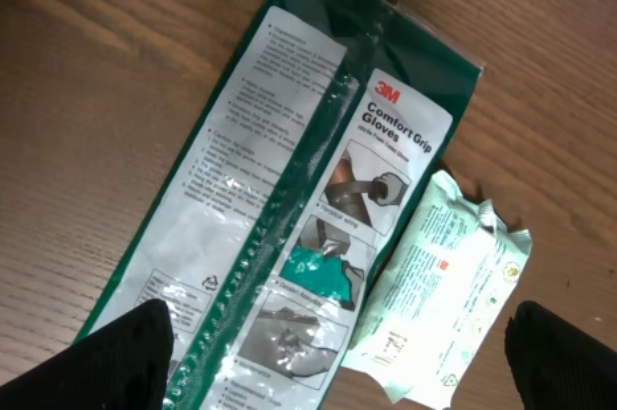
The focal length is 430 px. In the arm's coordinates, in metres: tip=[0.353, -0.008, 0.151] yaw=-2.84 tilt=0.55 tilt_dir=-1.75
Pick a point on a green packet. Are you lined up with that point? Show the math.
Green packet: at (285, 203)
Where the gripper would land: (261, 239)
Gap right in the picture: about 0.012 m
Gap up in the picture: about 0.019 m
Picture right, in the arm's axes = (cos(yaw), sin(yaw)) = (cos(-2.84), sin(-2.84)) = (-0.955, -0.297)
Picture up, in the arm's axes = (-sin(yaw), cos(yaw)) = (0.297, -0.955)
Move = gap right * picture right + gap up * picture up = 0.012 * (-0.955, -0.297) + 0.019 * (0.297, -0.955) = (-0.006, -0.022) m
New position = tip + move = (0.353, -0.008) + (-0.006, -0.022) = (0.347, -0.030) m
Distance to move = sqrt((-0.006)^2 + (-0.022)^2) = 0.023 m
Lined up (within 0.02 m)? 0.023 >= 0.02, so no
